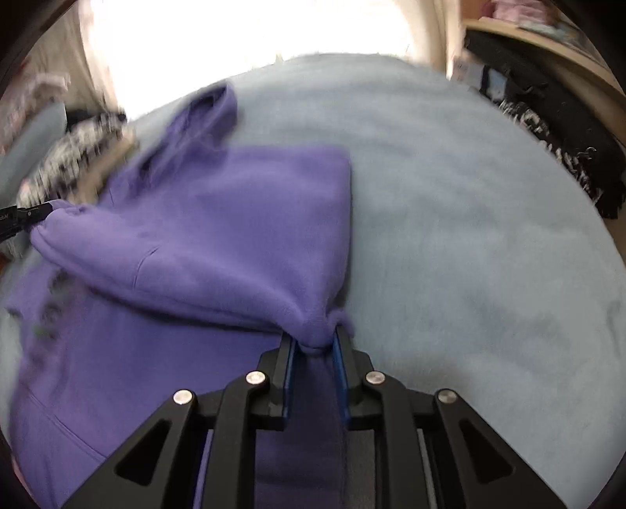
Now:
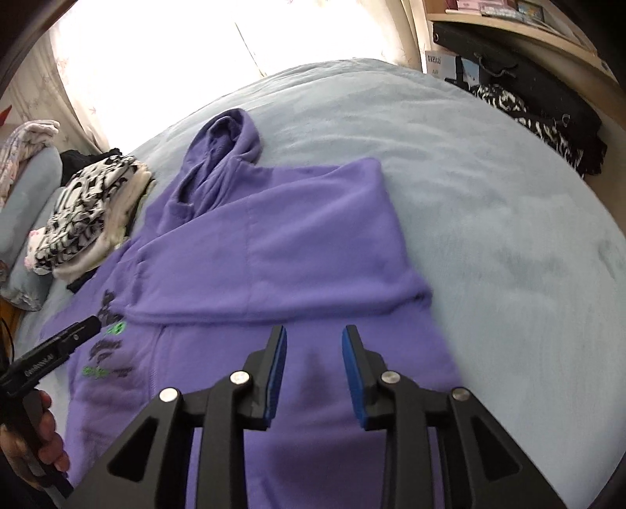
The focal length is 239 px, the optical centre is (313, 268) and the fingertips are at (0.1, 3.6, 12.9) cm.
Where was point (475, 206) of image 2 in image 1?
[454, 224]
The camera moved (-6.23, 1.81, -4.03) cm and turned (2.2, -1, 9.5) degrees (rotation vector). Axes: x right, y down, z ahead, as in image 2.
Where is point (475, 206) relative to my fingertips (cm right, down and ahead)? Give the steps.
In image 1: (454, 224)
Lens distortion: too large to triangulate
Depth ~ 20.8 cm
Right of the camera ~ 17.3 cm
Down from the camera ~ -6.6 cm
From the fingertips = (right, down, depth) - fingertips = (17.3, -6.6, 20.8) - (0.1, 3.6, 12.9) = (17.2, -10.2, 7.9) cm
Between the fingers? no
